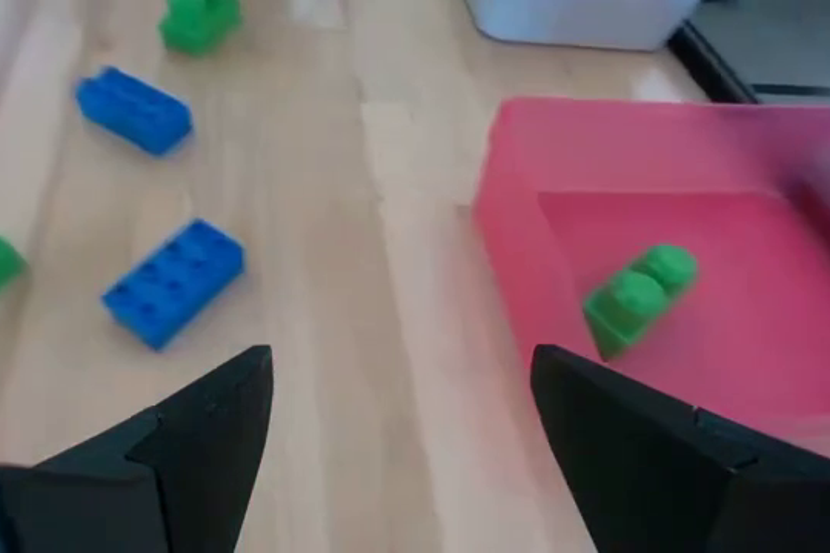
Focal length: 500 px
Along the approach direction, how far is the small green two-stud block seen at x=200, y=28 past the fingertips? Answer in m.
0.280 m along the approach axis.
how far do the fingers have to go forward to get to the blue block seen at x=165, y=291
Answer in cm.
About 11.3 cm, forward only.
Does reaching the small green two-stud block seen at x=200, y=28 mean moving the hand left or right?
Looks like left.
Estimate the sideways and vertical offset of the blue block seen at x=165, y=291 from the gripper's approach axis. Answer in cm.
Shift 9.5 cm to the left and 2.8 cm down.
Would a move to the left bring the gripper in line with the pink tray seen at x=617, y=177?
No.
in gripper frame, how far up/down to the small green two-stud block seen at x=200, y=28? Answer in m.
Move the gripper 0.097 m up.
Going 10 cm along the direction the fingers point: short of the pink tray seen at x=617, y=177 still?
Yes.
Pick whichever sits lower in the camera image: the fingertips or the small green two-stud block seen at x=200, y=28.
The fingertips are lower in the camera image.
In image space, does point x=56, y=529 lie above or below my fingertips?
In the photo, point x=56, y=529 is below the fingertips.
